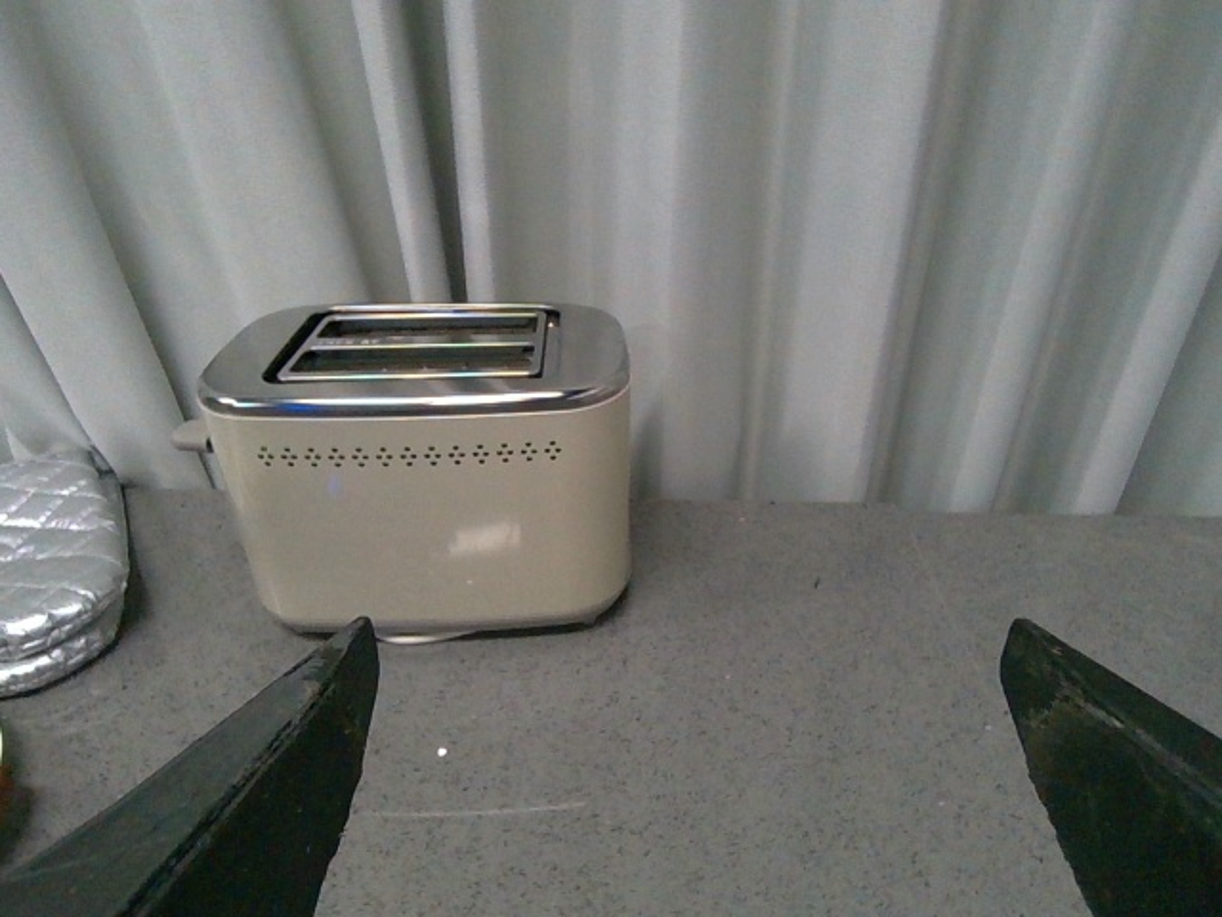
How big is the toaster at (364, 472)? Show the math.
Real size ≈ 23.6 cm
Edges: (222, 472), (629, 472)
Size in the image = 629 − 222 = 407 px
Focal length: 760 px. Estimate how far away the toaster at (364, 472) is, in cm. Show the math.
Depth = focal length × real size ÷ size in the image = 760 × 23.6 ÷ 407 = 44.1 cm
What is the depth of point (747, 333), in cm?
62.9
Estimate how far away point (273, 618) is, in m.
0.521
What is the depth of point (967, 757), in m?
0.420
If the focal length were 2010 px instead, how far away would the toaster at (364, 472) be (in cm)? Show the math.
Depth = focal length × real size ÷ size in the image = 2010 × 23.6 ÷ 407 = 116.6 cm
